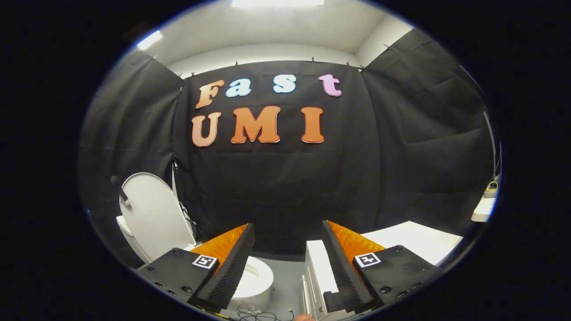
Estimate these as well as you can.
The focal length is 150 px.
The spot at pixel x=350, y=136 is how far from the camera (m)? ~1.016m
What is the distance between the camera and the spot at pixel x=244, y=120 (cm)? ~104.7cm
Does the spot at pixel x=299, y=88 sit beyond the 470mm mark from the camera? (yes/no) yes
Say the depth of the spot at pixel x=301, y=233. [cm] ~104.6cm
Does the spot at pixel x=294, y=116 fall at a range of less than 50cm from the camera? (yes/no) no
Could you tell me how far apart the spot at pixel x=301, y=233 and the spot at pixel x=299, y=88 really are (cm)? ~135.0cm
